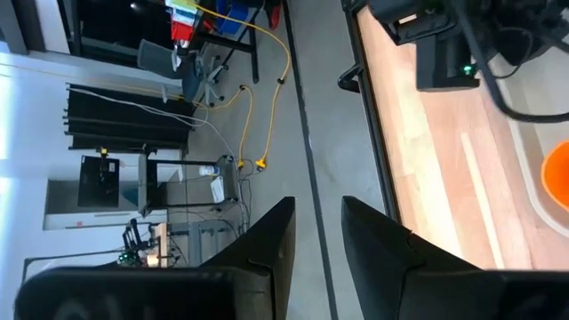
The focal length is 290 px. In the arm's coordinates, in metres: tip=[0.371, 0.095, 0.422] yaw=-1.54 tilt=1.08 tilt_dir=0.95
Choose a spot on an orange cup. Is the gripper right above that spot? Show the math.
Orange cup: at (556, 161)
Spot straight below the gripper: right of the image
Gap right in the image ≈ -0.004 m
Gap up in the image ≈ 0.062 m
Image right, in the arm's axes = (cos(yaw), sin(yaw)) = (cos(-1.54), sin(-1.54)) = (0.031, -1.000)
Image up, in the arm's axes = (-sin(yaw), cos(yaw)) = (1.000, 0.031)
Move = gap right * image right + gap up * image up = -0.004 * (0.031, -1.000) + 0.062 * (1.000, 0.031) = (0.062, 0.006) m
New position = tip + move = (0.371, 0.095) + (0.062, 0.006) = (0.433, 0.101) m
Distance to move = sqrt(0.062^2 + 0.006^2) = 0.062 m
Lined up (within 0.02 m)? 0.062 >= 0.02, so no
